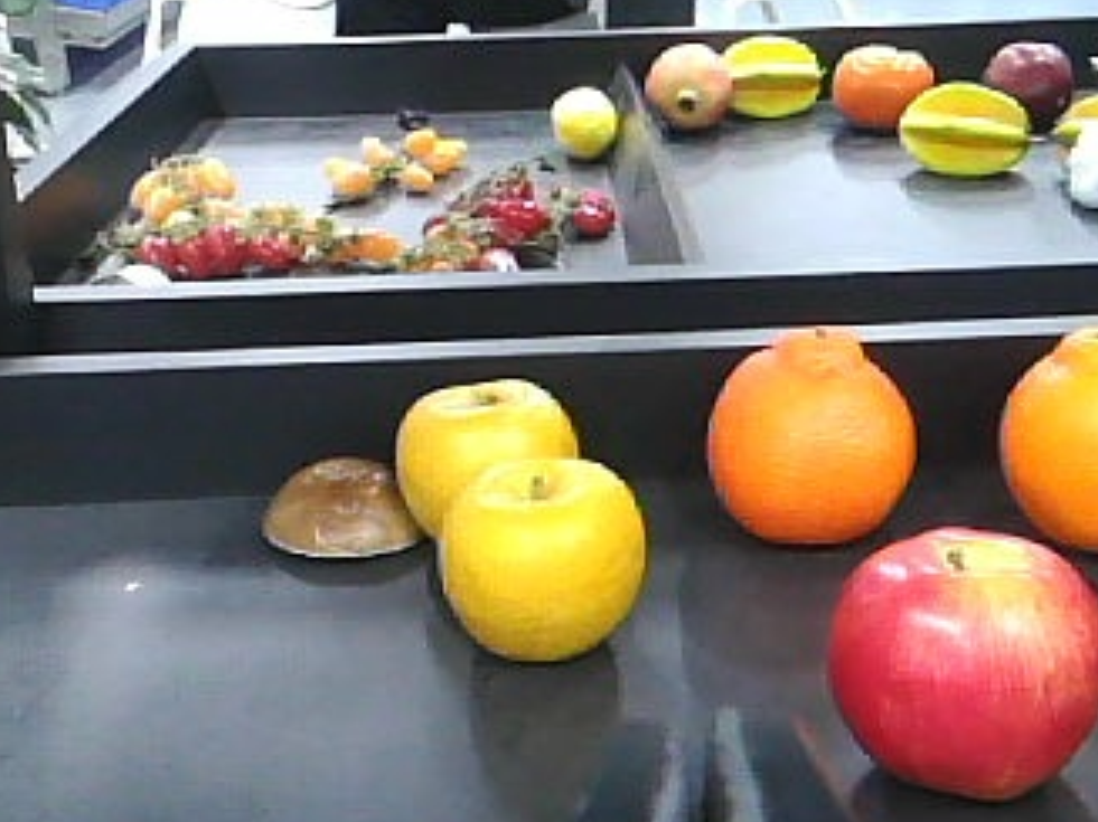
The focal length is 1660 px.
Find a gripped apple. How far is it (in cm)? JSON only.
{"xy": [972, 662], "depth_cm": 54.7}
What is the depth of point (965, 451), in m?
0.843
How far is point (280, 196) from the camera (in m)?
1.343
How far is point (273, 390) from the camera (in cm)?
81.7
